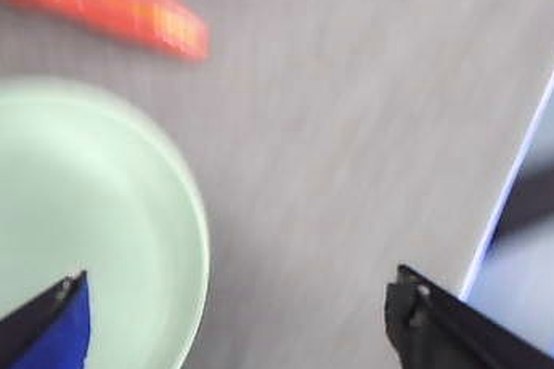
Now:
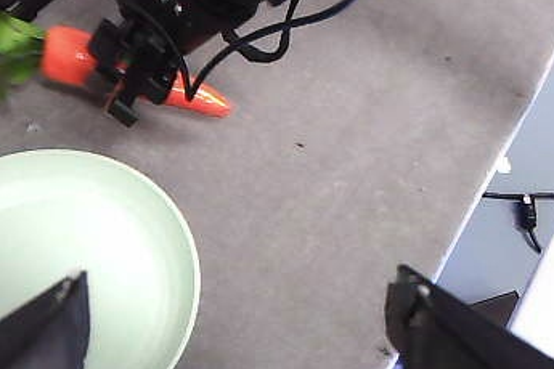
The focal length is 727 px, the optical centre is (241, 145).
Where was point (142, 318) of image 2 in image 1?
[142, 294]
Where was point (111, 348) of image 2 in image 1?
[112, 336]
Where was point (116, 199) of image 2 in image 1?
[95, 147]
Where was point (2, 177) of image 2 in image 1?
out of view
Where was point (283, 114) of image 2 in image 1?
[294, 6]
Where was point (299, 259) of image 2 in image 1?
[329, 196]
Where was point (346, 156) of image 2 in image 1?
[378, 54]
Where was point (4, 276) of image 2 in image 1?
out of view
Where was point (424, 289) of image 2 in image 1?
on the gripper
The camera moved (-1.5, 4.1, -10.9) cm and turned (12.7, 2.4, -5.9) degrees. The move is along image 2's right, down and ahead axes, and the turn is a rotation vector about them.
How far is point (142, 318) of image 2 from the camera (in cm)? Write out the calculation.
Match in image 1: (142, 294)
Lens distortion: small
With the camera's turn undone = (142, 294) rotated by (-12.7, -2.4, 5.9) degrees = (77, 461)
Shift in y = 461 − 318 = 143 px
Pixels from centre = 461 − 145 = 316 px
Depth = (focal length × move down − pixels from centre × move ahead) / shift = (727 × 4.1 − 316 × (-10.9)) / 143 = (2980.7 − (-3444.4)) / 143 = 6425.1 / 143 = 44.9 cm
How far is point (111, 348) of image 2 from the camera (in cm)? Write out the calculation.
Match in image 1: (112, 336)
Lens distortion: small
With the camera's turn undone = (112, 336) rotated by (-12.7, -2.4, 5.9) degrees = (38, 507)
Shift in y = 507 − 348 = 159 px
Pixels from centre = 507 − 145 = 362 px
Depth = (focal length × move down − pixels from centre × move ahead) / shift = (727 × 4.1 − 362 × (-10.9)) / 159 = (2980.7 − (-3945.8)) / 159 = 6926.5 / 159 = 43.6 cm
